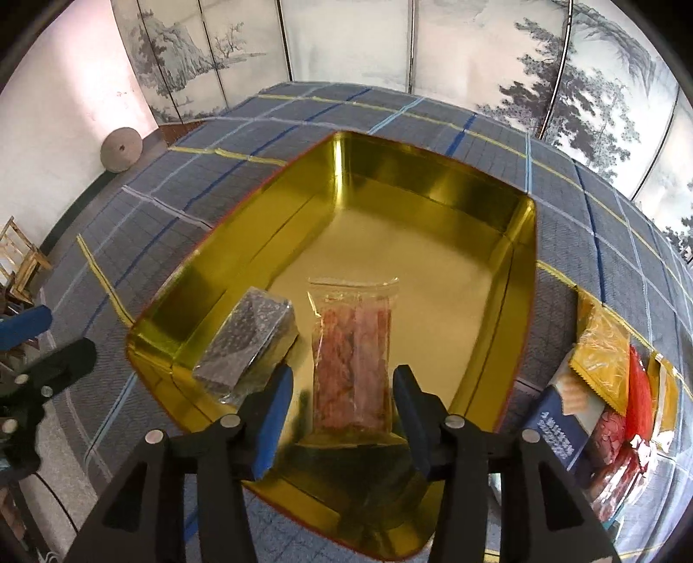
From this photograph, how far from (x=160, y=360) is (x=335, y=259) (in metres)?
0.139

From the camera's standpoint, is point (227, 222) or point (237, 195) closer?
point (227, 222)

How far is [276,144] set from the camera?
0.287 meters

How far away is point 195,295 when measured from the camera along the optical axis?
0.499 feet

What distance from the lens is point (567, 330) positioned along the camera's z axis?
149 millimetres

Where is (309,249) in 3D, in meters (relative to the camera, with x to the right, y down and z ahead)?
(-0.023, -0.037, 0.194)

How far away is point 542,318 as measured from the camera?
156 millimetres

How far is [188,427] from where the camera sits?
0.302 feet

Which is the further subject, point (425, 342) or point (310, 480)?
point (425, 342)

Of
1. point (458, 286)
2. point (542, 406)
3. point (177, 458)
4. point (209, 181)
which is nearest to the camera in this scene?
point (177, 458)

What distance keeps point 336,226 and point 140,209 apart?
0.259 meters

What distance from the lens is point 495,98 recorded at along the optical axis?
57.2 centimetres

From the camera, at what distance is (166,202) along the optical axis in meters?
0.248

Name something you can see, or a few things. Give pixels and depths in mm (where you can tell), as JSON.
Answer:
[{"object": "grey speckled snack block", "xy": [247, 342], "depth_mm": 121}, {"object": "blue box", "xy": [559, 429]}, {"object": "gold tin tray", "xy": [433, 186], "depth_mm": 200}]

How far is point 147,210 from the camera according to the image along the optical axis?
0.245 metres

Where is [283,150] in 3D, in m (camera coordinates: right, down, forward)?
(-0.069, -0.179, 0.277)

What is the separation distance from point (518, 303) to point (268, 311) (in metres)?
0.143

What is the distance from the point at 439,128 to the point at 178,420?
16.44 inches
